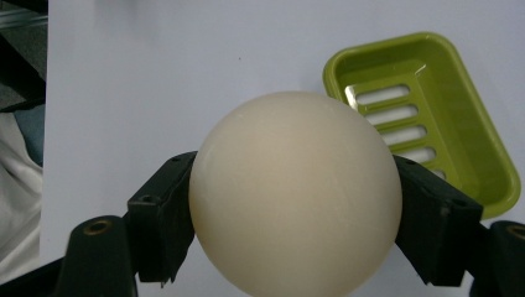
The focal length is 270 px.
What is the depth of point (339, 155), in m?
0.066
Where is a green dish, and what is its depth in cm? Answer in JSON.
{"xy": [398, 77], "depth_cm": 20.6}
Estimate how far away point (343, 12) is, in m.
0.238
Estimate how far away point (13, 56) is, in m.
0.422
